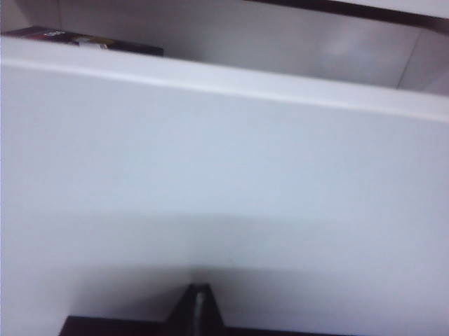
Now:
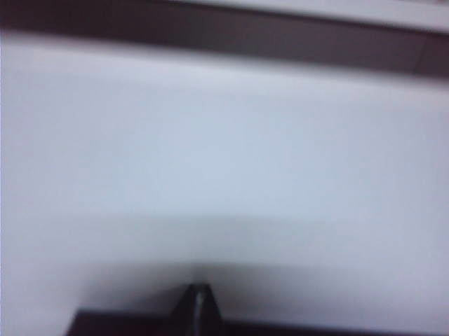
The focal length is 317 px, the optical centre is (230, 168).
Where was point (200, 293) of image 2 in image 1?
on the gripper
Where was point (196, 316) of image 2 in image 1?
on the gripper
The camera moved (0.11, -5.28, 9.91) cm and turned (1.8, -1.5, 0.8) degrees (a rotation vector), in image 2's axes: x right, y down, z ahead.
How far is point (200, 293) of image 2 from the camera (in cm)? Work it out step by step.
Match in image 1: it moves with the camera, so can't triangulate
Estimated depth ≈ 9.0 cm
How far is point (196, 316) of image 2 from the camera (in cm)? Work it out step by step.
Match in image 1: it moves with the camera, so can't triangulate
Estimated depth ≈ 8.3 cm
